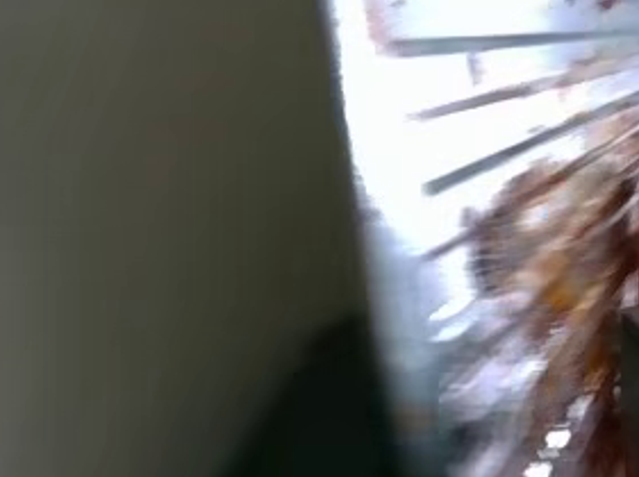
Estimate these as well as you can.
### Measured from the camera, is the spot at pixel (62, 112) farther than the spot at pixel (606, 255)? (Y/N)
N

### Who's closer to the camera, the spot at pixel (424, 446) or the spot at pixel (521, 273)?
The spot at pixel (424, 446)

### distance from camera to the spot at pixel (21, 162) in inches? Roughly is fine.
About 3 inches

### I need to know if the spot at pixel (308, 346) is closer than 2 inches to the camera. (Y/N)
N

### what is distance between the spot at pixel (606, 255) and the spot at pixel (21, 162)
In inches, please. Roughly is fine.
About 4 inches

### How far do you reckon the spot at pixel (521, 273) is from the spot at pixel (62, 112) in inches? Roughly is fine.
About 2 inches

